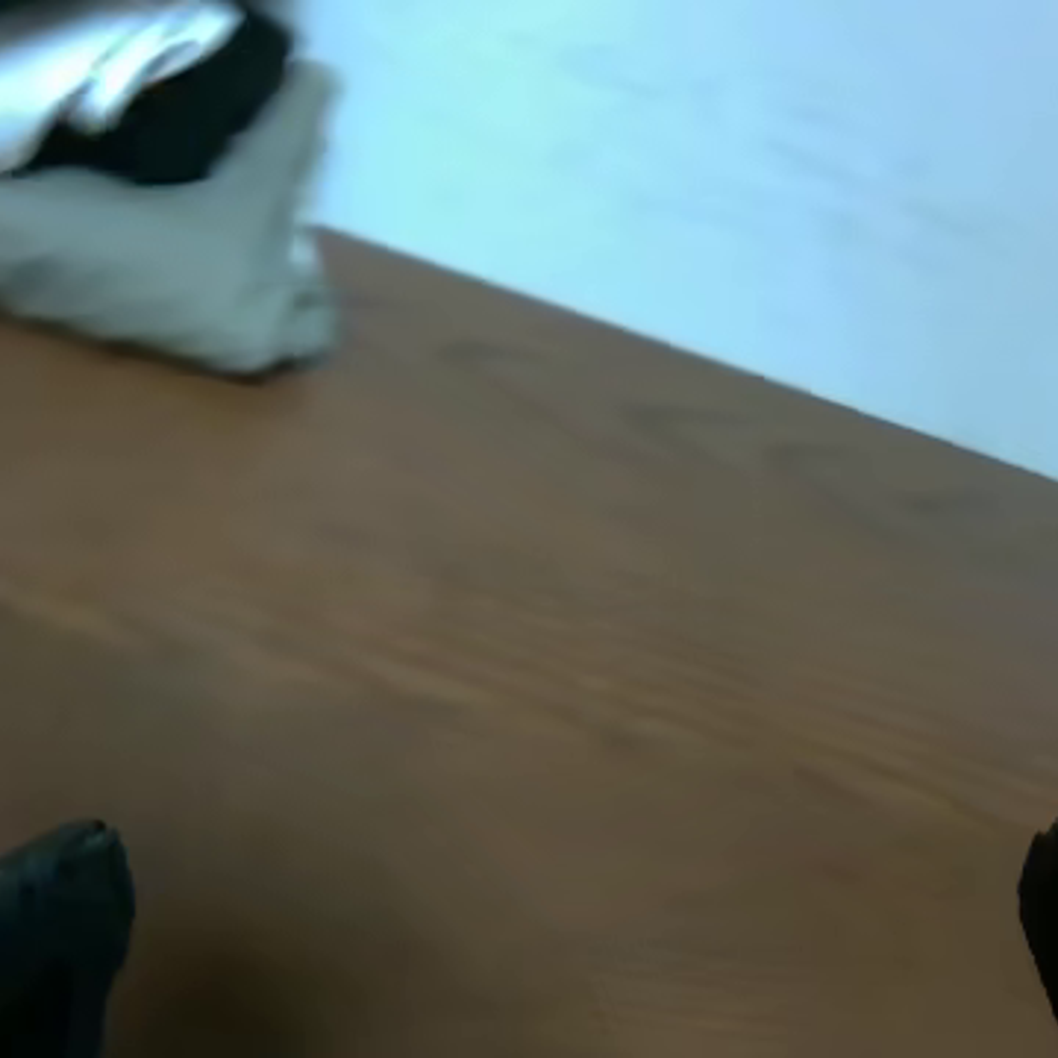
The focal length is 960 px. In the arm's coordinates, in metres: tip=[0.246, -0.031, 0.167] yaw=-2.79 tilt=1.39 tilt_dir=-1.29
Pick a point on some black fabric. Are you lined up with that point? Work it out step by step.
Black fabric: pixel (189, 107)
Going straight down, the gripper lands: below the picture
Error right in the picture ≈ -0.148 m
Error up in the picture ≈ 0.375 m
Picture right, in the arm's axes = (cos(yaw), sin(yaw)) = (cos(-2.79), sin(-2.79)) = (-0.939, -0.344)
Picture up, in the arm's axes = (-sin(yaw), cos(yaw)) = (0.344, -0.939)
Move = error right × picture right + error up × picture up = -0.148 × (-0.939, -0.344) + 0.375 × (0.344, -0.939) = (0.268, -0.301) m
Target = tip + move = (0.246, -0.031) + (0.268, -0.301) = (0.514, -0.332) m
Length of the move = √(0.268² + (-0.301)²) = 0.403 m
Lined up (within 0.02 m)? 0.403 ≥ 0.02, so no
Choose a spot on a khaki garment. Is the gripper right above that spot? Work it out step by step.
Khaki garment: pixel (77, 239)
Going straight down, the gripper lands: below the picture
Error right in the picture ≈ -0.164 m
Error up in the picture ≈ 0.316 m
Picture right, in the arm's axes = (cos(yaw), sin(yaw)) = (cos(-2.79), sin(-2.79)) = (-0.939, -0.344)
Picture up, in the arm's axes = (-sin(yaw), cos(yaw)) = (0.344, -0.939)
Move = error right × picture right + error up × picture up = -0.164 × (-0.939, -0.344) + 0.316 × (0.344, -0.939) = (0.263, -0.240) m
Target = tip + move = (0.246, -0.031) + (0.263, -0.240) = (0.509, -0.271) m
Length of the move = √(0.263² + (-0.240)²) = 0.356 m
Lined up (within 0.02 m)? 0.356 ≥ 0.02, so no
